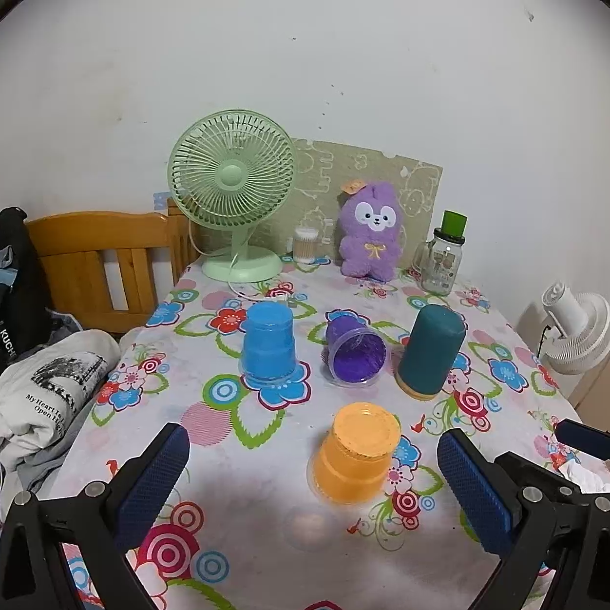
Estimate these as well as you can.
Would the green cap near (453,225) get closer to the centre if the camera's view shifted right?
yes
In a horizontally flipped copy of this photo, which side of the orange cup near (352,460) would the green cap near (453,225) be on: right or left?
left
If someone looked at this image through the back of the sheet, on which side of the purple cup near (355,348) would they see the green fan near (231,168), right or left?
right
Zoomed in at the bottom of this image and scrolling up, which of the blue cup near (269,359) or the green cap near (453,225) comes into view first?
the blue cup
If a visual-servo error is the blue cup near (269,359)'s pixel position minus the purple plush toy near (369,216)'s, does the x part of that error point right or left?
left
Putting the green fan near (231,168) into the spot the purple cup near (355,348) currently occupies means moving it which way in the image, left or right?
right
